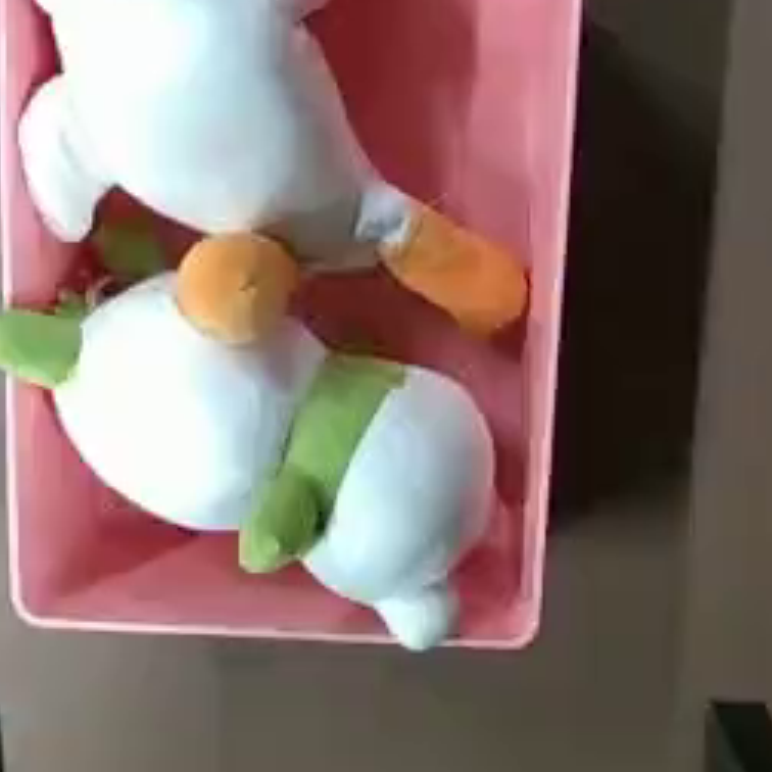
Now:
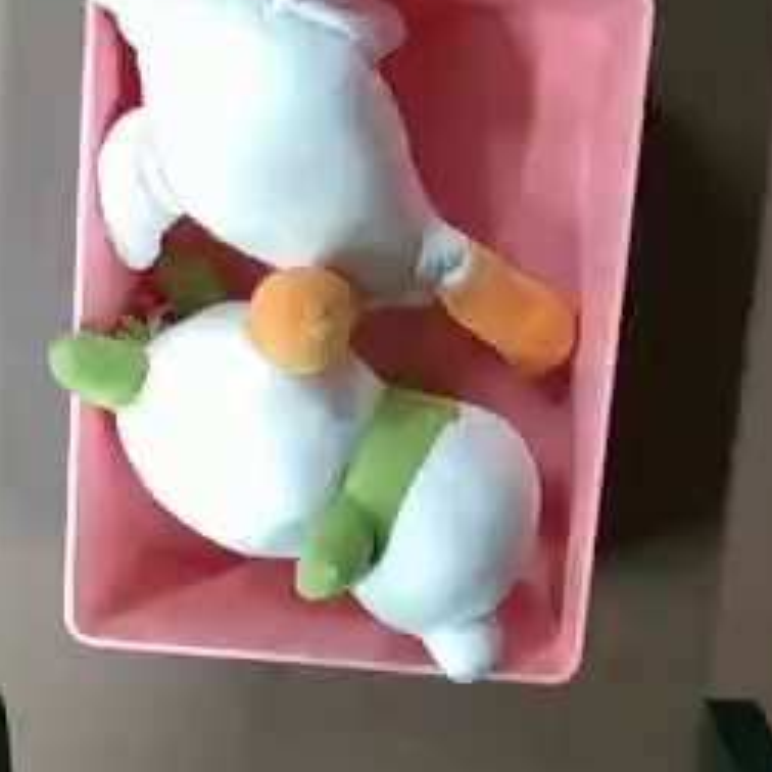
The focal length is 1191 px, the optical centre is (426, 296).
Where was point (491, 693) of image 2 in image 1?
[452, 661]
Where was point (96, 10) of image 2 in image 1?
out of view
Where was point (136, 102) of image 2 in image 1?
[54, 69]
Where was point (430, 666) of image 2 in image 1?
[384, 635]
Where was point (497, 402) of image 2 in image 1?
[447, 364]
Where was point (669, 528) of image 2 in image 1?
[629, 487]
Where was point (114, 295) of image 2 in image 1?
[48, 269]
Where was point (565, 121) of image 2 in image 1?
[508, 72]
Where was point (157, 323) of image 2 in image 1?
[96, 296]
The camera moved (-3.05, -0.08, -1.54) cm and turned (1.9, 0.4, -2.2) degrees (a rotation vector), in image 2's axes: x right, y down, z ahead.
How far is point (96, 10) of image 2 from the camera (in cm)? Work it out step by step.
Match in image 1: out of view, so can't triangulate
Depth ≈ 50.4 cm
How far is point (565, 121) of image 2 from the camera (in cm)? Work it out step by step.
Match in image 1: (508, 72)
Lens distortion: small
Corrected for the turn = (508, 72) rotated by (-1.9, -0.4, 2.2) degrees = (507, 116)
Disparity in x = 507 - 565 = -58 px
Pixels from centre = 507 - 426 = 81 px
Depth = (focal length × move right - pixels from centre × move ahead) / disparity = (1191 × (-3.05) - 81 × (-1.54)) / (-58) = (-3632.55 - (-124.74)) / (-58) = -3507.81 / (-58) = 60.5 cm
